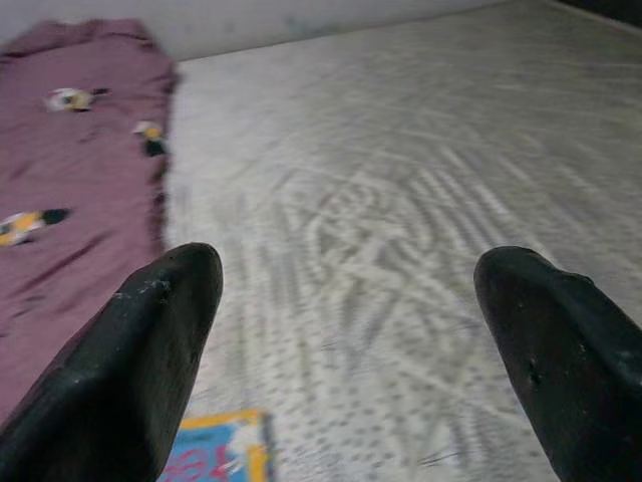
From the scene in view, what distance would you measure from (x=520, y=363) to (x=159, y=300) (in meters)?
0.071

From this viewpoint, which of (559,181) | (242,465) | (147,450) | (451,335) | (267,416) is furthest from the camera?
(559,181)

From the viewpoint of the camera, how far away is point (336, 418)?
0.403m

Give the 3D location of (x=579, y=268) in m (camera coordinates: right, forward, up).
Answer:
(0.319, 0.509, -0.033)

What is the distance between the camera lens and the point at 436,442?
1.237ft

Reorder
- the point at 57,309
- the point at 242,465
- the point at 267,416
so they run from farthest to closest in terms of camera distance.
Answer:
the point at 57,309, the point at 267,416, the point at 242,465

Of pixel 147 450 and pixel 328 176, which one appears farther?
pixel 328 176

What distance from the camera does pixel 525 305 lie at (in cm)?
8.0

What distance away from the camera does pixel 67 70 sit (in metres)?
1.011

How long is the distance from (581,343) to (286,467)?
374 mm

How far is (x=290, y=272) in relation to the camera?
0.553m

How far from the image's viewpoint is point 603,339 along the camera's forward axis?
6.1 centimetres

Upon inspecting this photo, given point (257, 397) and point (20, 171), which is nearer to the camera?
point (257, 397)

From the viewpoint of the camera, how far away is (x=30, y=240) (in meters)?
0.620

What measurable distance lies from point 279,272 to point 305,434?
21.9 centimetres

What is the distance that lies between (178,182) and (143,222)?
0.153 m

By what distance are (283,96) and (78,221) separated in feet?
1.741

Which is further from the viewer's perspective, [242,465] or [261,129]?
[261,129]

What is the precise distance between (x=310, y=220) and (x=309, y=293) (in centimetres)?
14.5

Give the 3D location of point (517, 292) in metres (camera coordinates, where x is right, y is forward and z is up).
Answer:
(0.039, 0.083, -0.010)

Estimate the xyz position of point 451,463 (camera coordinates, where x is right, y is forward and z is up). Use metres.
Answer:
(0.114, 0.363, -0.197)

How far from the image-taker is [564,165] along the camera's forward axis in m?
0.673

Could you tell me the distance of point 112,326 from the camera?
63mm
